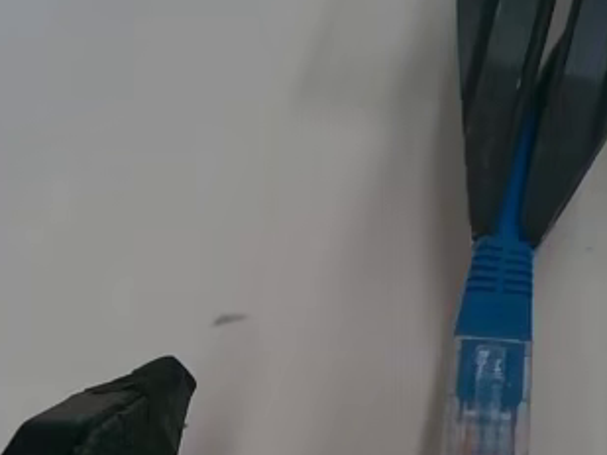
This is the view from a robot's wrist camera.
Taking depth into account, the surface at (x=505, y=218) and the surface at (x=484, y=104) are 1.8 cm apart.
Measured from the camera, the farther of the surface at (x=604, y=332) and the surface at (x=484, y=104) is the surface at (x=604, y=332).
The scene depth at the surface at (x=499, y=389) is 10.8 cm.
Of the surface at (x=334, y=240) and the surface at (x=527, y=395), the camera is closer to the surface at (x=527, y=395).
